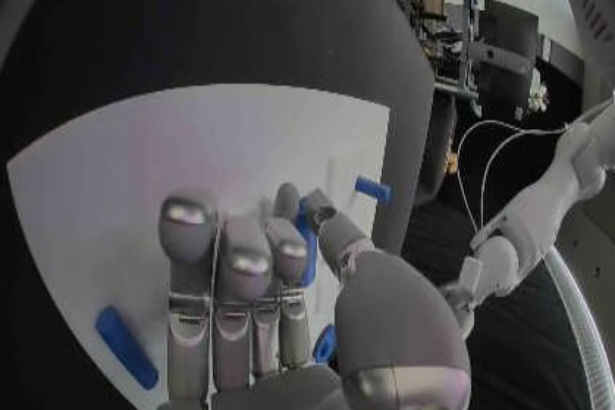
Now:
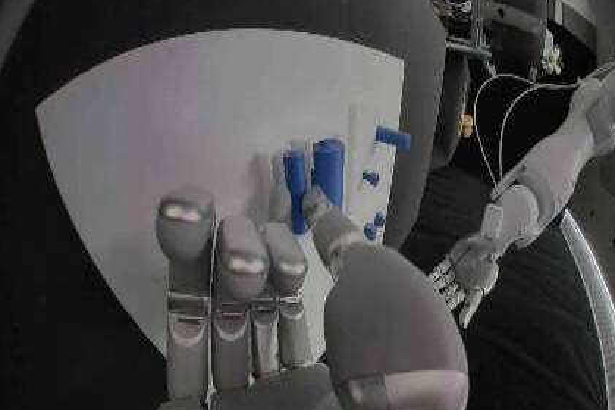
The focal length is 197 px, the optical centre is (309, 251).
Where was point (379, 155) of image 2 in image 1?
[359, 206]
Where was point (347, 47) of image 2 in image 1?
[328, 100]
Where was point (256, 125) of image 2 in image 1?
[224, 190]
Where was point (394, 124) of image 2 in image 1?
[375, 175]
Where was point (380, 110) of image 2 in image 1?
[362, 162]
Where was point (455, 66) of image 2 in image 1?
[442, 106]
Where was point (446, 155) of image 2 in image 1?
[431, 191]
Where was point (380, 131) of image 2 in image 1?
[361, 182]
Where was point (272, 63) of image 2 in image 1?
[244, 124]
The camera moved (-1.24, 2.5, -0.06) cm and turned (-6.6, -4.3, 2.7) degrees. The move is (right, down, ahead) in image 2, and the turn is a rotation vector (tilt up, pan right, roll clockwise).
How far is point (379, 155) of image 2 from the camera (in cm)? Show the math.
Match in image 1: (359, 206)
Lens distortion: too large to triangulate
Estimated depth ~ 26.4 cm
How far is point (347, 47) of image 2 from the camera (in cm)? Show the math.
Match in image 1: (328, 100)
Lens distortion: too large to triangulate
Estimated depth ~ 14.9 cm
